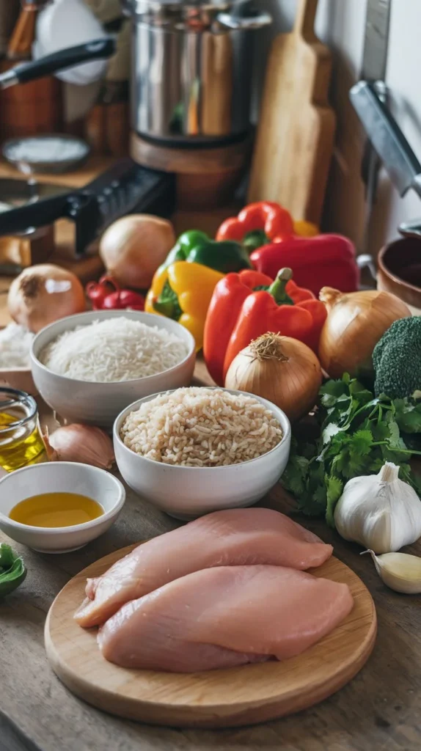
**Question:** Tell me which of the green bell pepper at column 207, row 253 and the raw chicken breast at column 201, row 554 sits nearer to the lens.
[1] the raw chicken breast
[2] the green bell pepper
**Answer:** [1]

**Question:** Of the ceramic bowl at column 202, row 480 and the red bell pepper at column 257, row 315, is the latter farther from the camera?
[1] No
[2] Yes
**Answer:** [2]

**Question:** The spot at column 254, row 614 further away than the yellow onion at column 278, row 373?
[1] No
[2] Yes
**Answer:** [1]

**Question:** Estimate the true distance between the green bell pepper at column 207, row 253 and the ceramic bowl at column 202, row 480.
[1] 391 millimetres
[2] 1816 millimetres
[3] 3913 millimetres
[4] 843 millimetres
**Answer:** [1]

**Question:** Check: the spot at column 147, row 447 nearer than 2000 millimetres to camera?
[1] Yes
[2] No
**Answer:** [1]

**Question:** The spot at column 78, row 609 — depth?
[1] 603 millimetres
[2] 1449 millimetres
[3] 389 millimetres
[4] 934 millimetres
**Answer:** [4]

